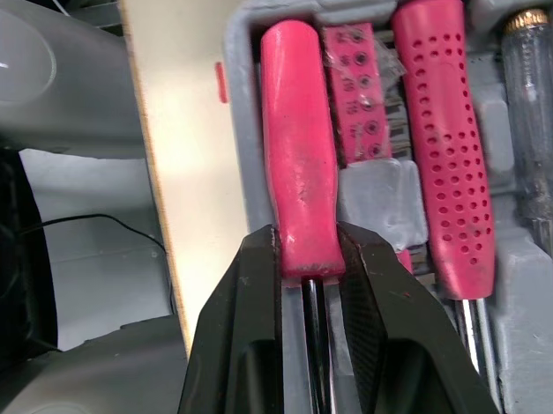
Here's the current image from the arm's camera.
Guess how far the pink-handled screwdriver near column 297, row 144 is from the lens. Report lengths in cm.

Roughly 9.8 centimetres.

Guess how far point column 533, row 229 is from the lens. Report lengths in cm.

Roughly 11.8 centimetres.

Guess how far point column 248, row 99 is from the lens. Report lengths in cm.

Roughly 10.9 centimetres.

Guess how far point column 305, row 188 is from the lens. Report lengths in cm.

Roughly 9.4 centimetres.

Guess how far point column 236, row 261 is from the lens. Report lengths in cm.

Roughly 7.6 centimetres.

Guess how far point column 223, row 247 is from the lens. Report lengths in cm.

Roughly 13.1 centimetres.

